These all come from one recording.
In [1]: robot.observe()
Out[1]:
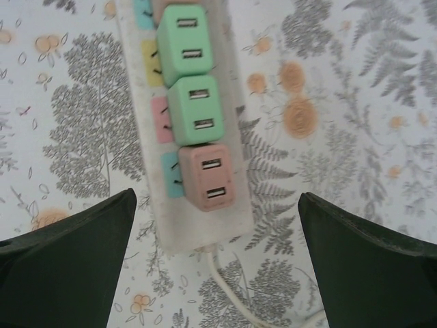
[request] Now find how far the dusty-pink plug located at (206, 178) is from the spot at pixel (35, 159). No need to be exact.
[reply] Approximately 14 centimeters
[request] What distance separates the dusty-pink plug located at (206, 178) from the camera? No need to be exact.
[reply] Approximately 16 centimeters
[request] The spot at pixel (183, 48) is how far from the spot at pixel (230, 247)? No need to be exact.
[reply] Approximately 18 centimeters
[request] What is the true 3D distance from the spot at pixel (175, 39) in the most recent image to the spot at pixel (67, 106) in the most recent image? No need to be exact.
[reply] Approximately 11 centimeters
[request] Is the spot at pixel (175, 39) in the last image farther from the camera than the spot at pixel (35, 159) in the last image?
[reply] No
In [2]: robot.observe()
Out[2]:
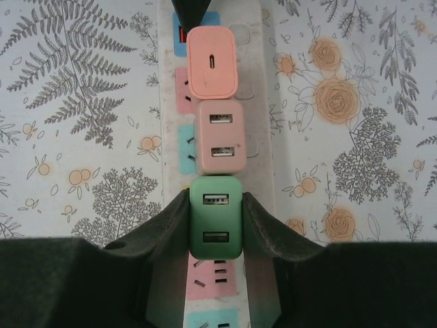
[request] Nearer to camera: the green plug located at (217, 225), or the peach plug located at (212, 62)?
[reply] The green plug
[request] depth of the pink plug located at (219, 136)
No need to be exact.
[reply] Approximately 14 centimeters
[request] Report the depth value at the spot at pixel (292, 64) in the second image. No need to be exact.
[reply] Approximately 23 centimeters
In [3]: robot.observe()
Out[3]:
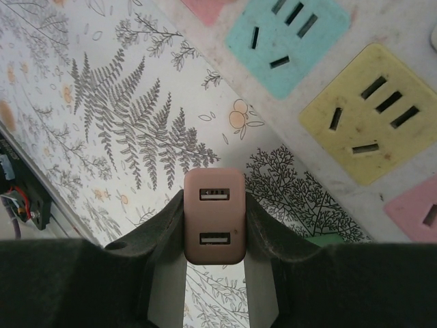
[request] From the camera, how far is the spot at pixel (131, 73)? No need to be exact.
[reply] Approximately 19 centimeters
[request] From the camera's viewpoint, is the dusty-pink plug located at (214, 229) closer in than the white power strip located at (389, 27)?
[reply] No
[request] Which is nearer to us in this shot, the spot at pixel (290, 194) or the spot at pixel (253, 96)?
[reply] The spot at pixel (253, 96)
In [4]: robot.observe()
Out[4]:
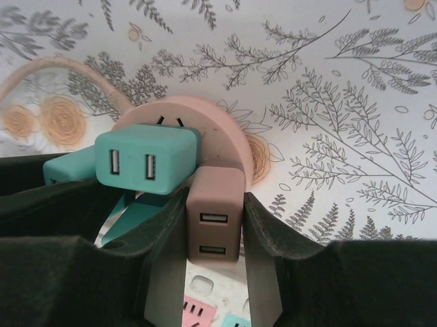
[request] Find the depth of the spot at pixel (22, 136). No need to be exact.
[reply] Approximately 22 centimeters
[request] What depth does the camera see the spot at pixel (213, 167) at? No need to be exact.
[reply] Approximately 15 centimeters
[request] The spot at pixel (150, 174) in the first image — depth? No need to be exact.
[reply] Approximately 20 centimeters
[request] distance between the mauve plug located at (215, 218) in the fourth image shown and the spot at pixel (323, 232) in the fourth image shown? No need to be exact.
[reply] Approximately 12 centimeters
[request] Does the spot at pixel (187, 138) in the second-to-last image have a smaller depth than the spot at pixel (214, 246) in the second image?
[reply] No
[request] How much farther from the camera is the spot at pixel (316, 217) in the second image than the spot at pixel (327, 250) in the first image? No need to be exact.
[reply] 11 centimeters
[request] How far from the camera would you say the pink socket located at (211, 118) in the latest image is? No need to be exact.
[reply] Approximately 16 centimeters
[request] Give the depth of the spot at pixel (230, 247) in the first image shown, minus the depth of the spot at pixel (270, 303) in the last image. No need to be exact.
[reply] 18 centimeters
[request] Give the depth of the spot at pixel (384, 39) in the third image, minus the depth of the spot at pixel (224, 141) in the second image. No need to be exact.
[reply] -7 centimeters
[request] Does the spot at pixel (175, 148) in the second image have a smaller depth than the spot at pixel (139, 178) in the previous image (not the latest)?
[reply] Yes
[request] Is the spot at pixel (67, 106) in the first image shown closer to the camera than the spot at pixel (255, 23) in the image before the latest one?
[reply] No
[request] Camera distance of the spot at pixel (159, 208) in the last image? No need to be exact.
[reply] Approximately 16 centimeters
